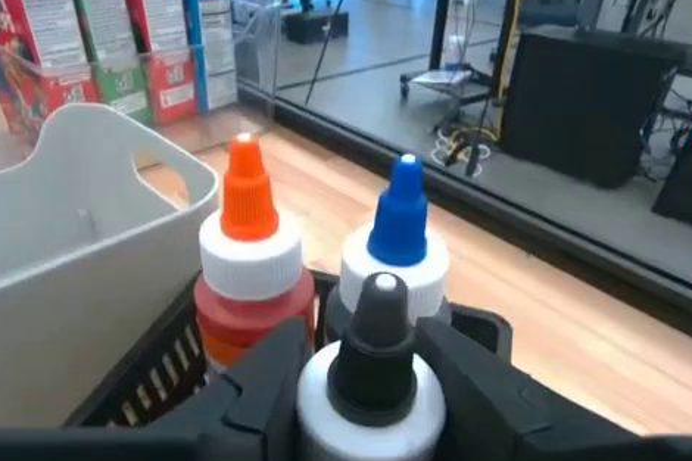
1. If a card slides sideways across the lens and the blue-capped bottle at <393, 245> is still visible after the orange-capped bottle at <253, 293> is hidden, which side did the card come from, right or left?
left
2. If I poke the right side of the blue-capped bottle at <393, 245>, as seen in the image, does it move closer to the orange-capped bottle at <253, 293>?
yes
